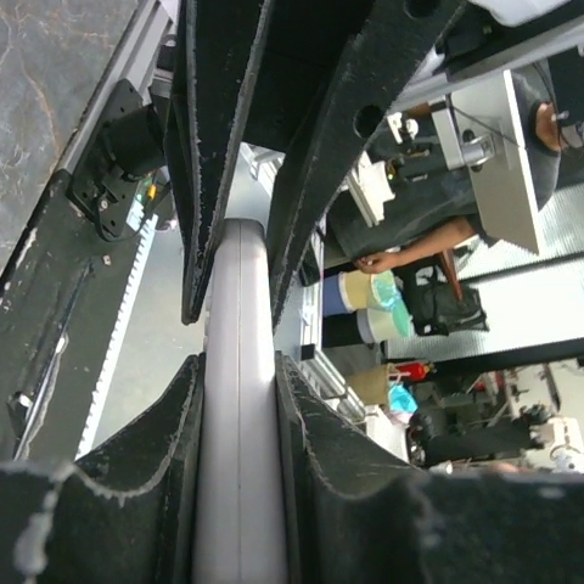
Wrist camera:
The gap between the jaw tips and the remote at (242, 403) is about 4.0 centimeters.
